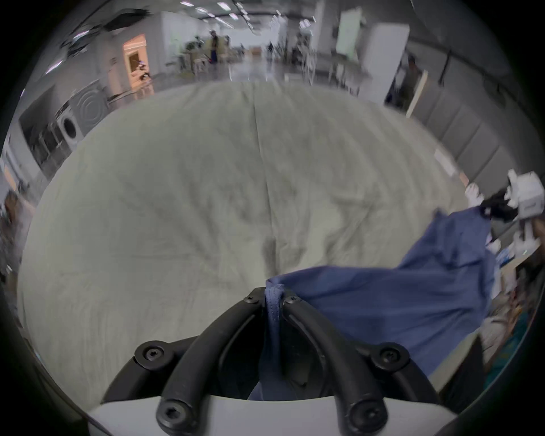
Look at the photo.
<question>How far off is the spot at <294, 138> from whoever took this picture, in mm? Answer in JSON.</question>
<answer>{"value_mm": 298}</answer>
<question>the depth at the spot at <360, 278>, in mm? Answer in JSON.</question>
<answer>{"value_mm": 152}</answer>
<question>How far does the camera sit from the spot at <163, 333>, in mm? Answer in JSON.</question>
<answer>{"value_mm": 108}</answer>
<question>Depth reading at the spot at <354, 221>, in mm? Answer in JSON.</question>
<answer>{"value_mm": 206}</answer>
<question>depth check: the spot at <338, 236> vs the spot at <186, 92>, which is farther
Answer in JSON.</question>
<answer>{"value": "spot at <186, 92>"}</answer>
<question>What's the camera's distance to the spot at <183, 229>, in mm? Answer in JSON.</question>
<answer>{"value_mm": 169}</answer>
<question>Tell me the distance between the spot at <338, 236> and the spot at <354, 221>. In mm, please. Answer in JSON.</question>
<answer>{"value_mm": 39}</answer>
